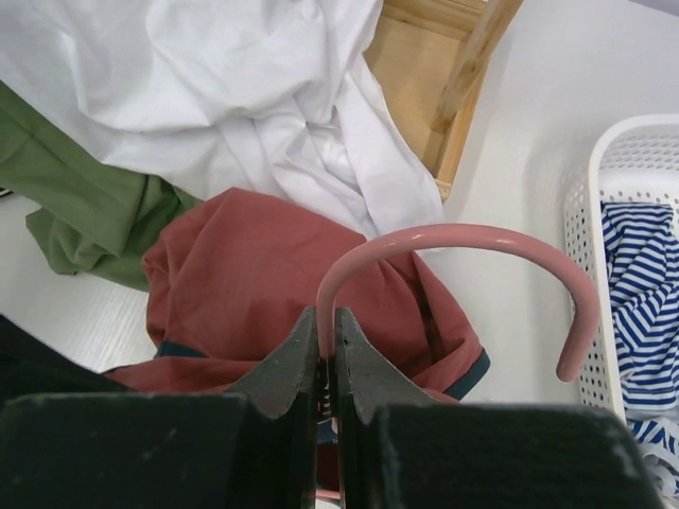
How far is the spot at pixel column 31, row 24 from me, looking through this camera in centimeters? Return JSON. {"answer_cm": 28.4}
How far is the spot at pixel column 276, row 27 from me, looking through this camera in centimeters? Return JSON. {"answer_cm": 36.8}
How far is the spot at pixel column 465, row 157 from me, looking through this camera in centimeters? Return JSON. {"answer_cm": 46.5}
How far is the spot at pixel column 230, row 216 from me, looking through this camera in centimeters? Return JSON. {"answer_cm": 36.1}
